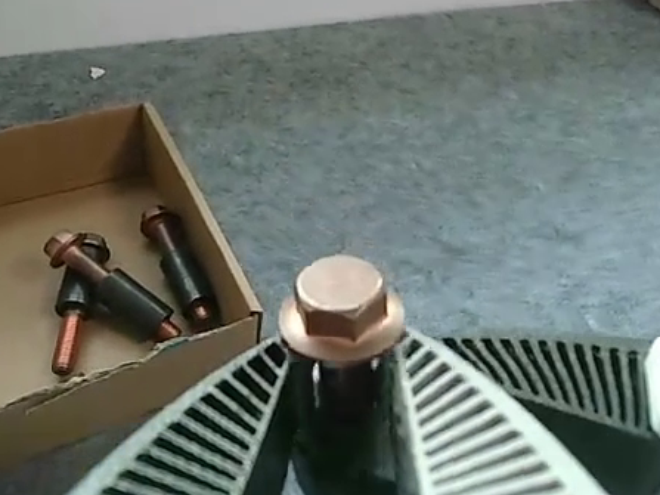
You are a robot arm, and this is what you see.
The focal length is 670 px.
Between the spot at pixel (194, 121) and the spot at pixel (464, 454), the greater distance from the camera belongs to the spot at pixel (194, 121).
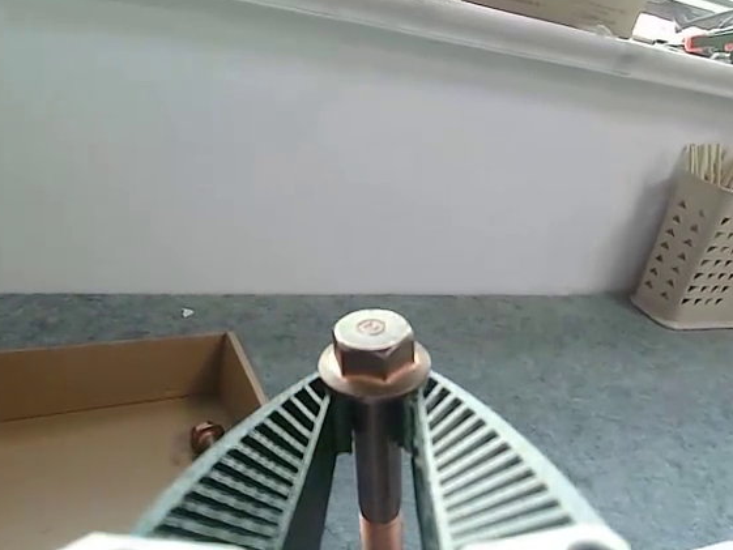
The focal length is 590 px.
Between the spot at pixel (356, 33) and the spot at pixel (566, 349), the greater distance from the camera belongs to the spot at pixel (566, 349).
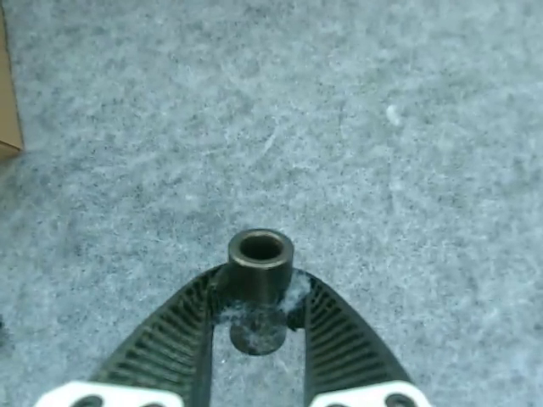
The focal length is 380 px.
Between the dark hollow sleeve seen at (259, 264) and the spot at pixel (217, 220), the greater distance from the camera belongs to the spot at pixel (217, 220).
